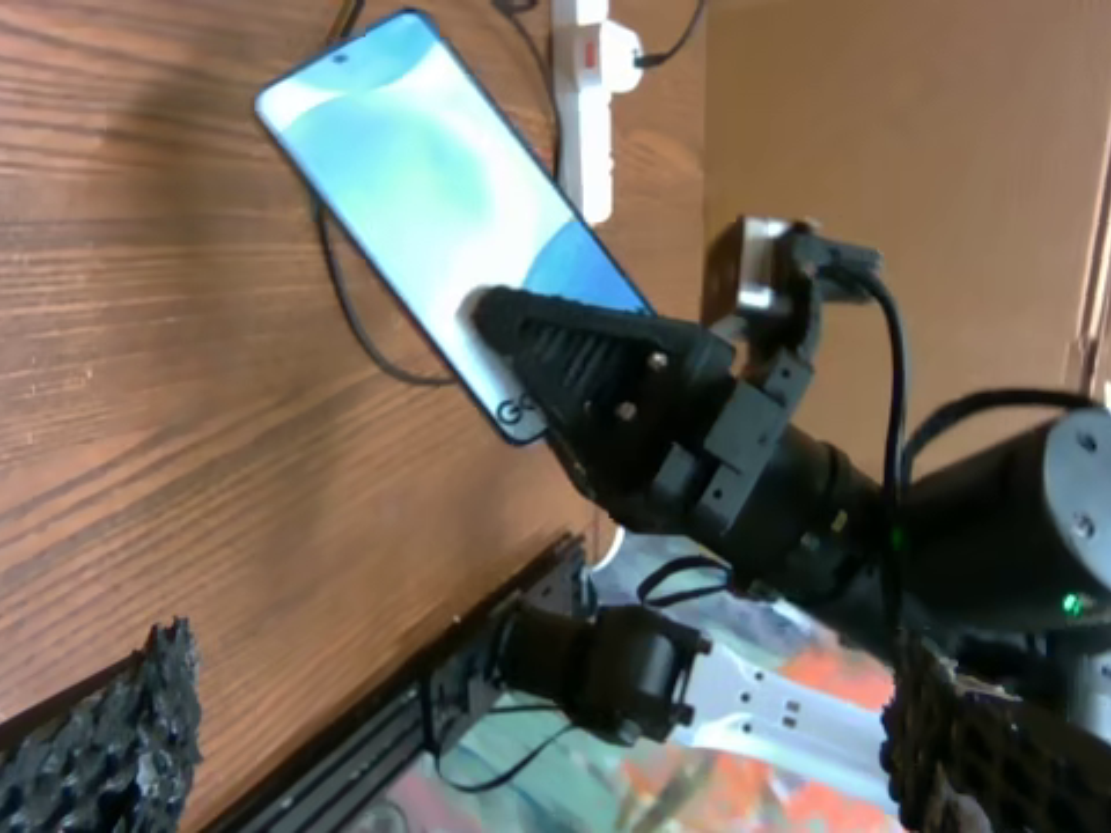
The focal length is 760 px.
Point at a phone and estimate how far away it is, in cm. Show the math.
Pixel: (399, 139)
Opposite edges: (383, 278), (535, 161)
Size in the image = sqrt((535 - 383)**2 + (278 - 161)**2) = 192 px
Physical size ~ 7.2 cm
Depth = focal length * physical size / size in the image = 760 * 7.2 / 192 = 28.5 cm
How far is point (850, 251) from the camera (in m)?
0.29
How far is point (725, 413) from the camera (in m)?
0.23
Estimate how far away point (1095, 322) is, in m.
0.81
